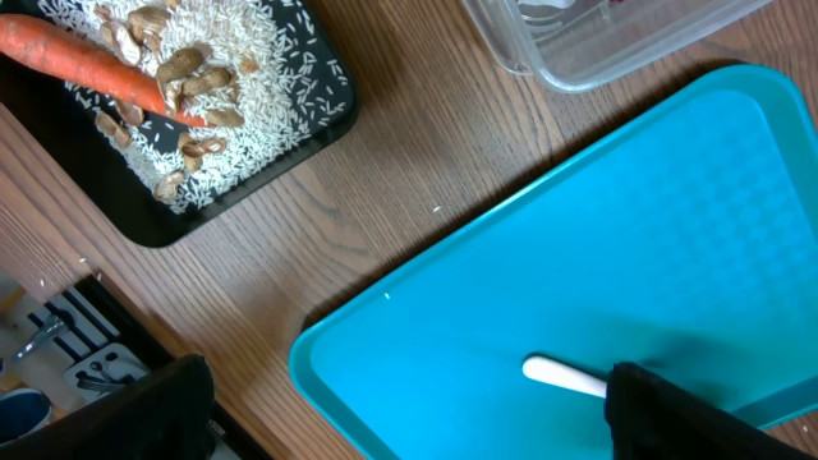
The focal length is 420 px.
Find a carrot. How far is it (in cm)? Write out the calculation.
Position in the image: (46, 49)
Edges: (76, 83), (92, 43)
Apparent size = √((92 - 76)² + (83 - 43)²) = 43 px
True size ≈ 2.7 cm
Depth = focal length · true size / apparent size = 420 · 2.7 / 43 = 26.4 cm
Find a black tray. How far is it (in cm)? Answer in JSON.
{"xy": [35, 96], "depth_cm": 27.3}
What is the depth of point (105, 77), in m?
0.26
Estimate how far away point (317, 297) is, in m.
0.33
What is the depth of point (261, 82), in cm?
26.8
